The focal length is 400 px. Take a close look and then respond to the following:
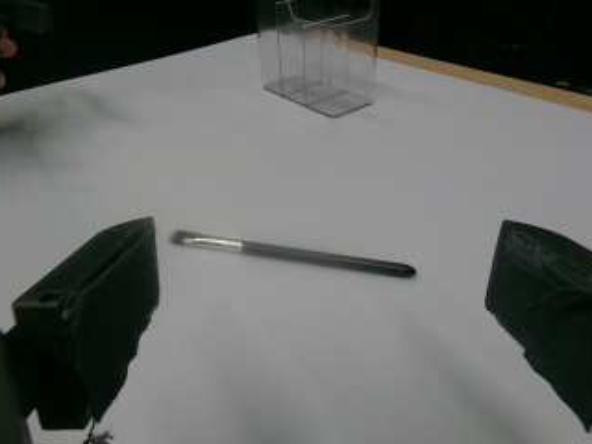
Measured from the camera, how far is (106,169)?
343 millimetres

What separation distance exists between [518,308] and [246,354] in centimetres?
13.7

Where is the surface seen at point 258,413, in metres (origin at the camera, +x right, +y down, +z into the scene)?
(-0.016, 0.081, 0.170)

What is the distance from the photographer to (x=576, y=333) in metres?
0.072

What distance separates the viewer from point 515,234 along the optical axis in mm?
82

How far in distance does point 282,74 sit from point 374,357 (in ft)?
1.095

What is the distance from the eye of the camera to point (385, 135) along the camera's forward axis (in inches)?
14.29

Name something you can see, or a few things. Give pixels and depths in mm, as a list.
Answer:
- brush (293,252): 247 mm
- organiser (317,50): 371 mm

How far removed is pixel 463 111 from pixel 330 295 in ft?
0.892

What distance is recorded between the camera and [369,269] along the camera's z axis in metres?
0.234

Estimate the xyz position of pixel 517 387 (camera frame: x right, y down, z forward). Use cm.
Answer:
(9.4, 7.1, 17.4)

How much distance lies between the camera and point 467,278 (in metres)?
0.224

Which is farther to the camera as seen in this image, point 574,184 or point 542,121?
point 542,121

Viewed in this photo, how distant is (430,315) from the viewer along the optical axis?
8.11 inches

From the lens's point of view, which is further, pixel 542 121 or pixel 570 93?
pixel 570 93

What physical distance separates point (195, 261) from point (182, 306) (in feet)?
0.115

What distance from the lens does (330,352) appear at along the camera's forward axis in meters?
0.191

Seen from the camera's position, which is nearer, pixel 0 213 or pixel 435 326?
pixel 435 326
